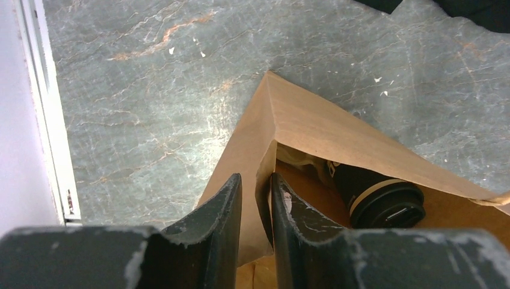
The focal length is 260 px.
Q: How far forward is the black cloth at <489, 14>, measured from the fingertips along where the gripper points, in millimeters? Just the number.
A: 286
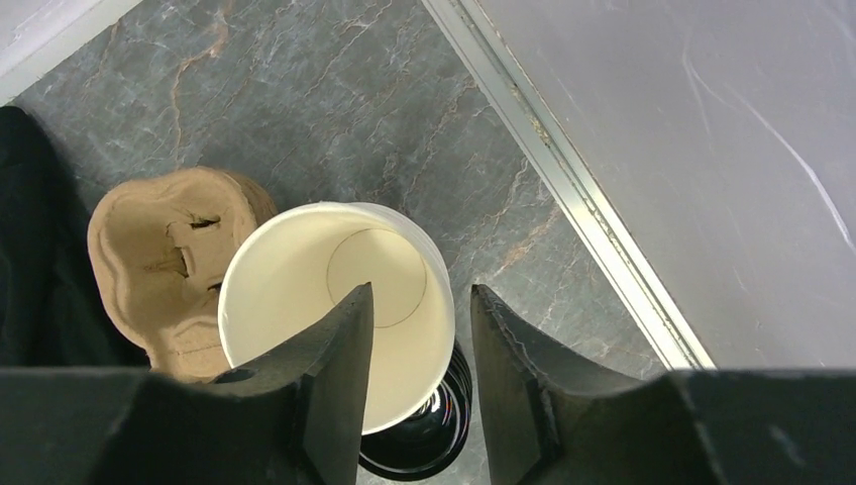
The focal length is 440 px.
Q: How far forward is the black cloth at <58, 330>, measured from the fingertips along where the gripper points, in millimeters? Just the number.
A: 58
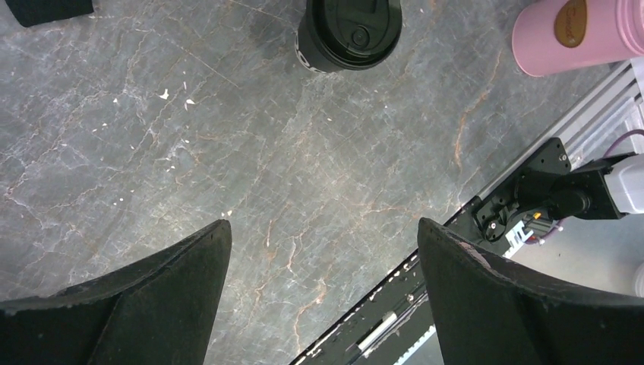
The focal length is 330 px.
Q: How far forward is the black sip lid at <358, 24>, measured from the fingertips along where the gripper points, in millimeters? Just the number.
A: 197
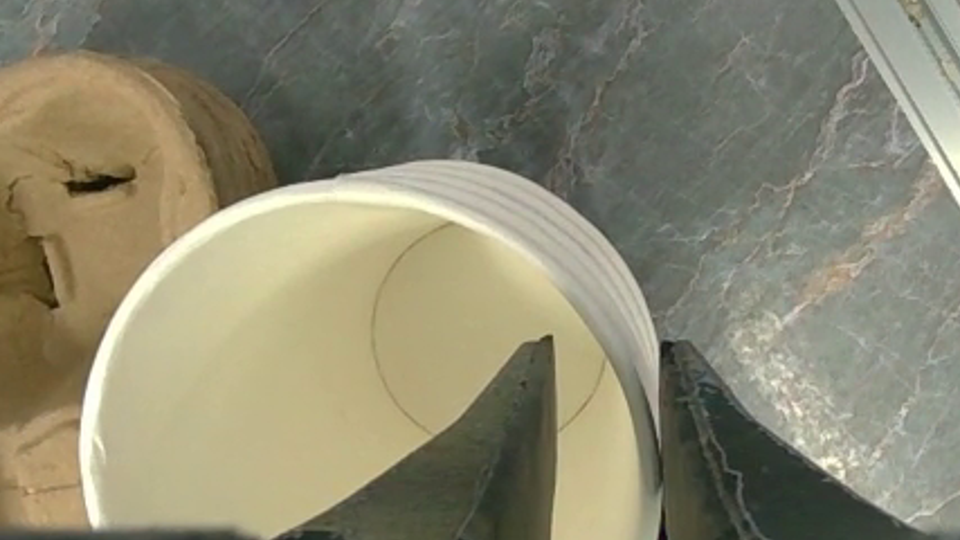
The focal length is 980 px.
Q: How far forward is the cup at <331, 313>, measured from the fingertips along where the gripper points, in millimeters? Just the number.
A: 29
